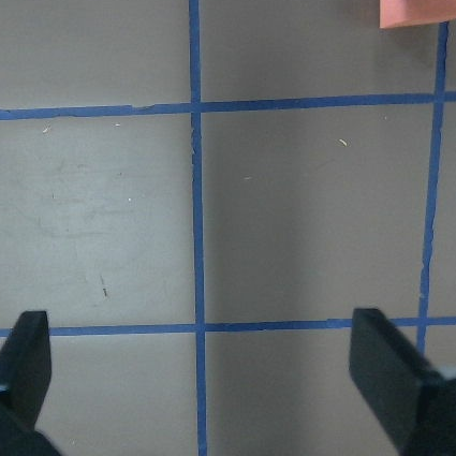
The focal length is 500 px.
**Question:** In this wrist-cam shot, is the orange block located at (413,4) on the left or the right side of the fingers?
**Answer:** Right, judging by the image.

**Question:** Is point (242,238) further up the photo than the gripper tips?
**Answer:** Yes.

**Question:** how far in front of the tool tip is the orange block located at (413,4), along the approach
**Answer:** That'd be 29.6 cm.

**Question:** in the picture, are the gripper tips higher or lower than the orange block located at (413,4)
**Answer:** In the picture, the gripper tips appear lower than the orange block located at (413,4).

